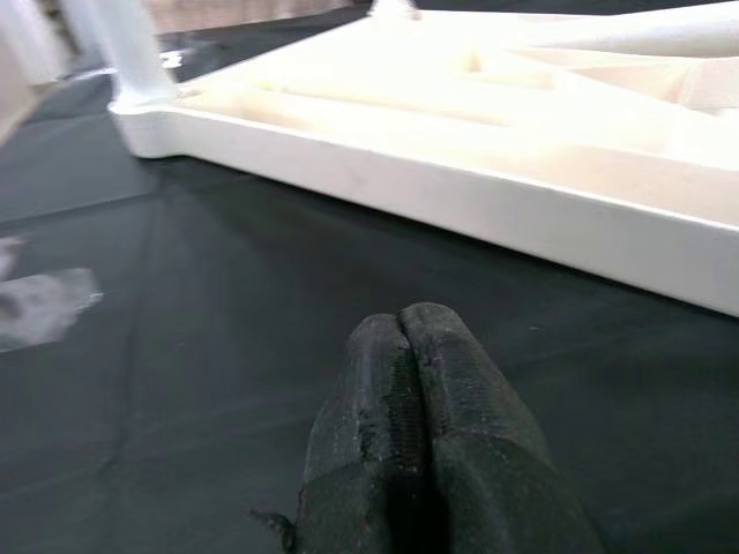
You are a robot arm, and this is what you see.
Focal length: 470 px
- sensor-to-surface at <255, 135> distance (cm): 26
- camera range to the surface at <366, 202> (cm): 24
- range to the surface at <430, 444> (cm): 6
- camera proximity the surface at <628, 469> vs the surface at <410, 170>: surface at <628, 469>
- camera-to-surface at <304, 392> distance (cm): 17
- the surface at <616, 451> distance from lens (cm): 14
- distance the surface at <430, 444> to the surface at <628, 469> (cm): 10
